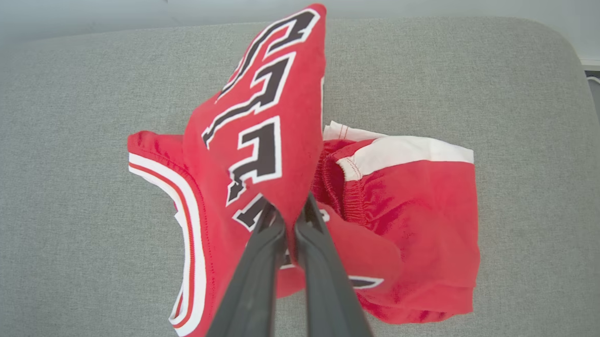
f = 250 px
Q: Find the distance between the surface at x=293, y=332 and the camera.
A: 23.0cm
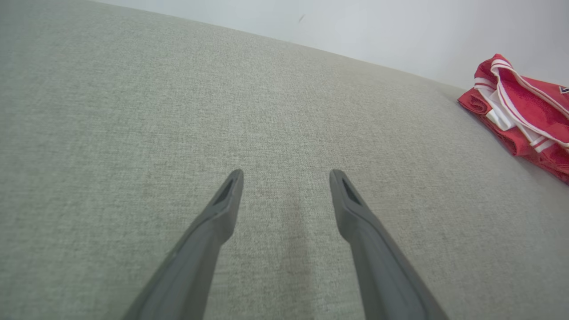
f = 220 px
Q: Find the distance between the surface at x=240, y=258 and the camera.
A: 10.4cm
